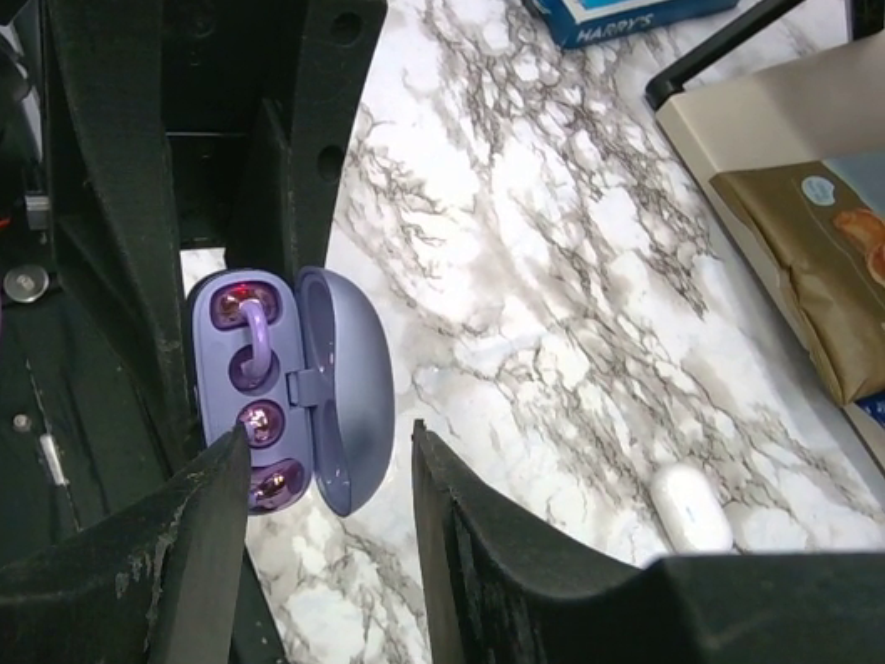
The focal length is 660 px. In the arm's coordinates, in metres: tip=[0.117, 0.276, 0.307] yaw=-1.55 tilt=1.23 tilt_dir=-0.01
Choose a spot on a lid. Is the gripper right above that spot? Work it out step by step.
Lid: at (345, 383)
Going straight down, the gripper lands at: (327, 453)
Error right in the image ≈ 0.004 m
Error up in the image ≈ 0.014 m
Image right, in the arm's axes = (cos(yaw), sin(yaw)) = (cos(-1.55), sin(-1.55)) = (0.021, -1.000)
Image up, in the arm's axes = (-sin(yaw), cos(yaw)) = (1.000, 0.021)
Move = error right · image right + error up · image up = 0.004 · (0.021, -1.000) + 0.014 · (1.000, 0.021) = (0.014, -0.004) m
New position = tip + move = (0.117, 0.276) + (0.014, -0.004) = (0.131, 0.272) m
Distance to move = √(0.014² + (-0.004)²) = 0.015 m
Lined up (within 0.02 m)? 0.015 < 0.02, so yes
